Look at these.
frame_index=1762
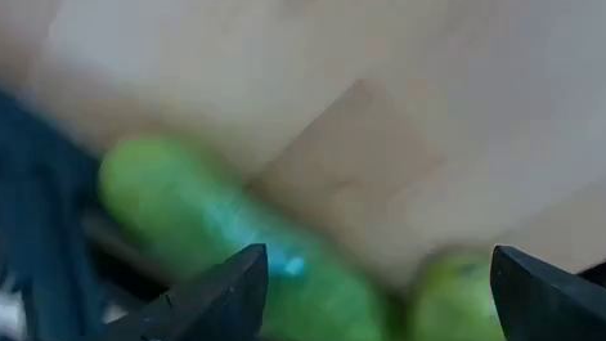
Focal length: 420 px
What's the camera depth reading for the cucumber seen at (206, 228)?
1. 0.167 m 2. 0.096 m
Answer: 1
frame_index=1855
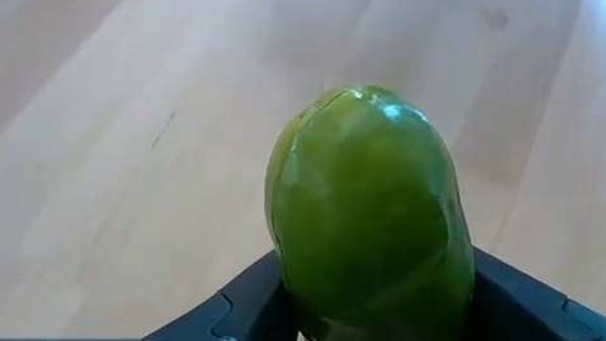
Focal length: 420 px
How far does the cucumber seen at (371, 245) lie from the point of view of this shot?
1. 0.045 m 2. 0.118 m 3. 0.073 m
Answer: 3
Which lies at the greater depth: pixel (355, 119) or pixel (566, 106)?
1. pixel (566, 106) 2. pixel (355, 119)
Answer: 1
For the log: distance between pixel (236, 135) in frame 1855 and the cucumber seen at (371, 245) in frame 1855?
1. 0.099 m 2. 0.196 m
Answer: 2
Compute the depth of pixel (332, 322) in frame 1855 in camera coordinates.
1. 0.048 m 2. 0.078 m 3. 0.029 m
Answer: 2
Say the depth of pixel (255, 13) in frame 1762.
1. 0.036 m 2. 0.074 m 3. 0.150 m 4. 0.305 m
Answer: 3
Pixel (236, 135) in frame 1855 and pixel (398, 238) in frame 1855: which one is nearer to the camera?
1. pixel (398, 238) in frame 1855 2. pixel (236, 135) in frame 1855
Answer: 1
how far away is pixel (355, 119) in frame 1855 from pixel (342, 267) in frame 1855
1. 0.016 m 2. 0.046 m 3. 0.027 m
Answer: 3
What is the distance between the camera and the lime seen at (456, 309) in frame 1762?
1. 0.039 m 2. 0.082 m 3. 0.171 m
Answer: 3
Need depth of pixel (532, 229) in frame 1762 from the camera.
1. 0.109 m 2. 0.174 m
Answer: 2
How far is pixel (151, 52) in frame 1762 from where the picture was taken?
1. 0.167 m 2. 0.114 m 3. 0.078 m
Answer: 1
